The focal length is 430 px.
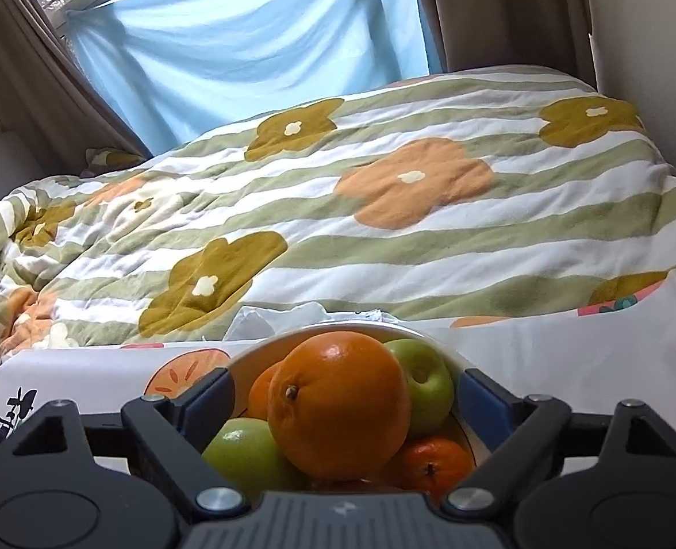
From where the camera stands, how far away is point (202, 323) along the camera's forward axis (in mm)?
635

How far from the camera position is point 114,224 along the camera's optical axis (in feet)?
3.43

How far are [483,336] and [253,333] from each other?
28.8 centimetres

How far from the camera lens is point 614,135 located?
0.62 meters

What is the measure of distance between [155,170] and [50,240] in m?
0.39

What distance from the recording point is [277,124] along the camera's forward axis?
3.736 feet

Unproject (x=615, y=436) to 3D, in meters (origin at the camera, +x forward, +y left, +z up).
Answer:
(0.069, -0.056, -0.033)

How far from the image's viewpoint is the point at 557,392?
0.21 m

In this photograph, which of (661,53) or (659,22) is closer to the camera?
(659,22)

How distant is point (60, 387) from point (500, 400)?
0.41m

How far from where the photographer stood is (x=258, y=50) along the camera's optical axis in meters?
1.35

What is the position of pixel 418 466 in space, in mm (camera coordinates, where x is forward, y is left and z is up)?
(168, -34, -82)

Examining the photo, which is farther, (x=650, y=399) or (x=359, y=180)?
(x=359, y=180)

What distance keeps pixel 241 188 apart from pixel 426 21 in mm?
809

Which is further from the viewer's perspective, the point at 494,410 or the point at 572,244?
the point at 572,244

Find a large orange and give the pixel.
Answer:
[338,409]

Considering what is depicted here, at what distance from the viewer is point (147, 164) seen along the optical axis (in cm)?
132.2

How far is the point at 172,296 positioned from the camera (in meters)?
0.75
